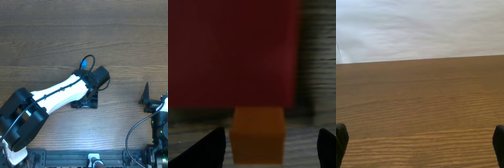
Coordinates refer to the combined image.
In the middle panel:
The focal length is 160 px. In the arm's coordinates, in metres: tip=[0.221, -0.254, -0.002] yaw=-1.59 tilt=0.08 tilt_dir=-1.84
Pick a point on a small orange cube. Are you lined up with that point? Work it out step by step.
Small orange cube: pixel (257, 134)
Spot straight below the gripper: (269, 138)
Gap right in the image ≈ -0.005 m
Gap up in the image ≈ 0.019 m
Image right, in the arm's axes = (cos(yaw), sin(yaw)) = (cos(-1.59), sin(-1.59)) = (-0.019, -1.000)
Image up, in the arm's axes = (-sin(yaw), cos(yaw)) = (1.000, -0.019)
Move = gap right * image right + gap up * image up = -0.005 * (-0.019, -1.000) + 0.019 * (1.000, -0.019) = (0.019, 0.005) m
New position = tip + move = (0.221, -0.254) + (0.019, 0.005) = (0.240, -0.249) m
Distance to move = sqrt(0.019^2 + 0.005^2) = 0.01965 m
Lined up (within 0.02 m)? 0.01965 < 0.02, so yes
